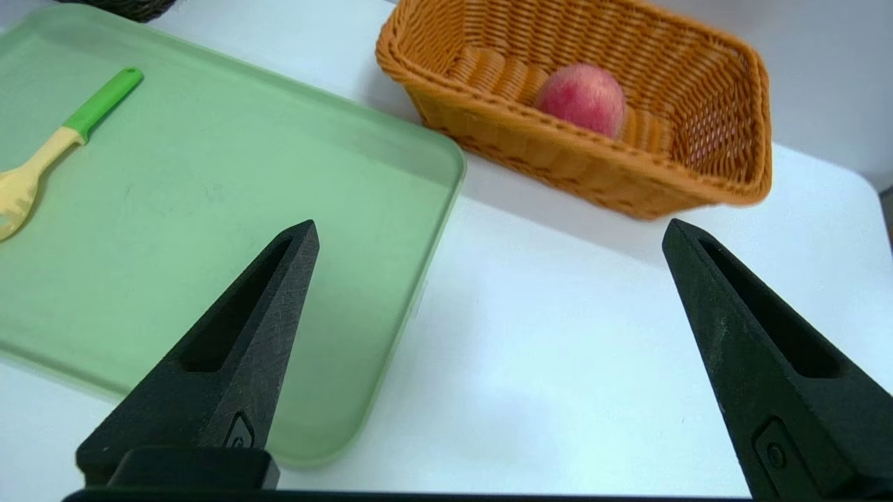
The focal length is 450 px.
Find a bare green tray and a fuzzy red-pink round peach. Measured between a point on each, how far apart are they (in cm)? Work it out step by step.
Bare green tray: at (231, 154), depth ≈ 34.8 cm
Fuzzy red-pink round peach: at (581, 93), depth ≈ 33.8 cm
Difference across the image ≈ 27.1 cm
Depth difference = 34.8 − 33.8 = 1.0 cm
Total distance = √(difference across the image² + depth difference²) = √(27.1² + 1.0²) = 27.1 cm
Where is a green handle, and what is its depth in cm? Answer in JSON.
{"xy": [119, 86], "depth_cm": 34.7}
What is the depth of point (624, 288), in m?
0.352
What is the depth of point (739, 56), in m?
0.391
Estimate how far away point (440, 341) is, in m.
0.307
